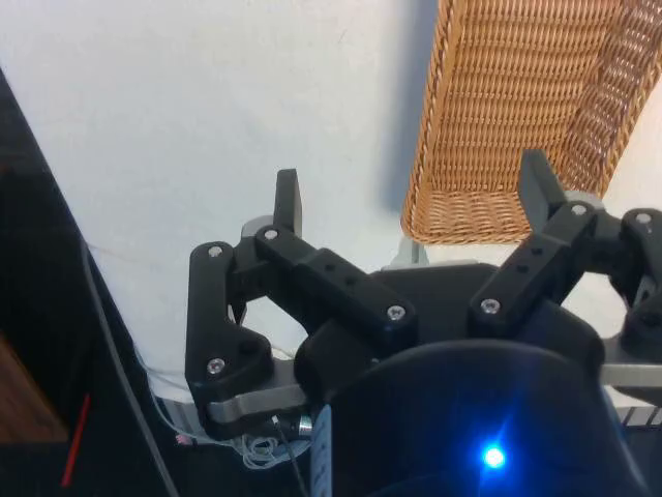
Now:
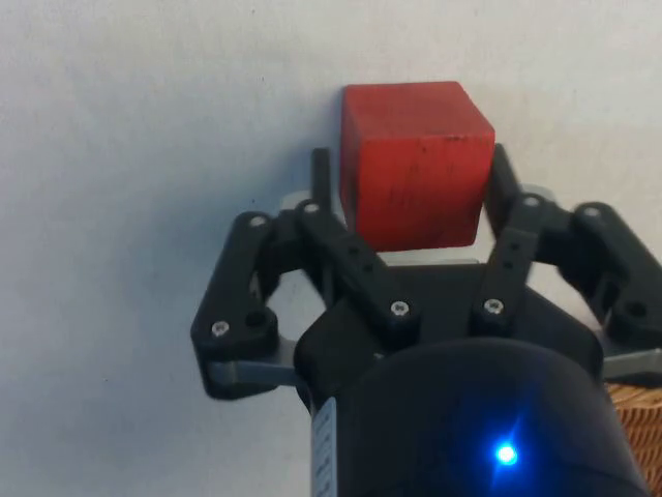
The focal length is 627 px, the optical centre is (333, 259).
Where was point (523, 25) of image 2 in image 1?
out of view
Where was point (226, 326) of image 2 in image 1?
moved
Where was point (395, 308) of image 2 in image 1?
moved
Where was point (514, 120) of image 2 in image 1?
out of view
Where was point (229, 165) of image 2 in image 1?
out of view
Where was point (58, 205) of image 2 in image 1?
out of view
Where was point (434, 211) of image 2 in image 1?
out of view
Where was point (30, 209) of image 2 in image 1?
out of view
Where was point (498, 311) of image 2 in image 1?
moved
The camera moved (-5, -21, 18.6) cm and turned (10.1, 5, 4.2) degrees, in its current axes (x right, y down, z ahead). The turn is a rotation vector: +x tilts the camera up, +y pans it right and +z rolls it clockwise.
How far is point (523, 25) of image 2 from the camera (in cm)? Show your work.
Same point in image 1: out of view, so can't triangulate
Depth by eye ≈ 25.0 cm
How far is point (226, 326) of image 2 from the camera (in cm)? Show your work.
Same point in image 1: it moved, so can't triangulate
Depth by eye ≈ 15.2 cm
